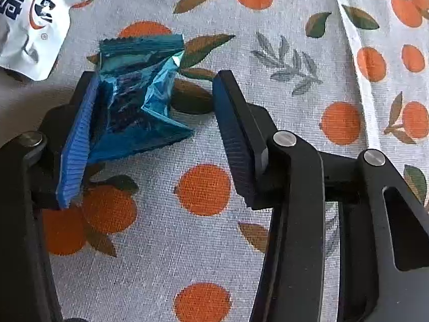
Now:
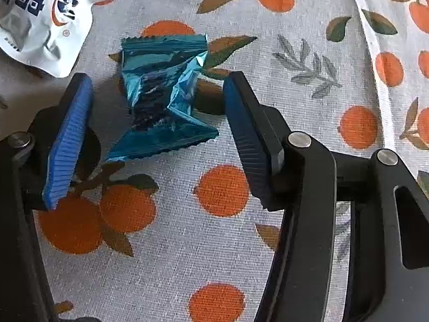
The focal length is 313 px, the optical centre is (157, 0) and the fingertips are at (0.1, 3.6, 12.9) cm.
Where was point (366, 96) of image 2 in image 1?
[348, 92]
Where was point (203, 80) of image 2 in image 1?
[181, 80]
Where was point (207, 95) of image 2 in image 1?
[188, 95]
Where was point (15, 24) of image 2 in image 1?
out of view
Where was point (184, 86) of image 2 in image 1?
[159, 86]
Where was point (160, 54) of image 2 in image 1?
[138, 55]
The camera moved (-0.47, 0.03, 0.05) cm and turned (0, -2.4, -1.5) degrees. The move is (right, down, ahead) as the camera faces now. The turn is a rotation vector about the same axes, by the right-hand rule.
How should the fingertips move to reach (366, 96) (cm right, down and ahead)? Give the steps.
Same point in image 1: (348, 92)
Lens distortion: too large to triangulate
Depth by eye ≈ 11.6 cm
Right of the camera ≈ 9.8 cm
Down from the camera ≈ 4.5 cm
From the fingertips = (right, down, depth) − fingertips = (9.8, 4.5, 11.6) − (0.1, 3.6, 12.9) = (9.7, 0.9, -1.3) cm
Between the fingers? no
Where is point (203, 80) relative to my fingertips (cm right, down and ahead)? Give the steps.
Same point in image 1: (181, 80)
Lens distortion: small
With the camera's turn undone = (181, 80) rotated by (0, 2.4, 1.5) degrees = (192, 81)
Parallax in x = 192 − 203 = -11 px
Pixels from centre = 192 − 157 = 35 px
Depth = (focal length × move right − pixels from centre × move ahead) ÷ parallax = (313 × (-0.47) − 35 × 0.05) ÷ (-11) = (-147.11 − 1.75) ÷ (-11) = -148.86 ÷ (-11) = 13.5 cm
Right of the camera ≈ 2.1 cm
Down from the camera ≈ 3.6 cm
From the fingertips = (right, down, depth) − fingertips = (2.1, 3.6, 13.5) − (0.1, 3.6, 12.9) = (2.0, 0.0, 0.6) cm
Between the fingers? maybe
